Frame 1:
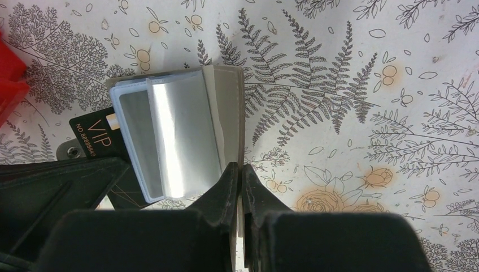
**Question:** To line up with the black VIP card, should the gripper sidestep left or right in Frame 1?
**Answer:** Left.

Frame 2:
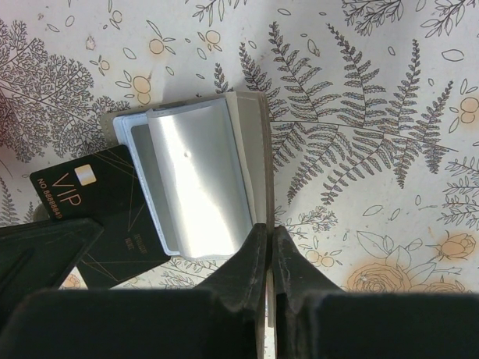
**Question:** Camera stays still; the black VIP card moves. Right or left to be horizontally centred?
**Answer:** Right.

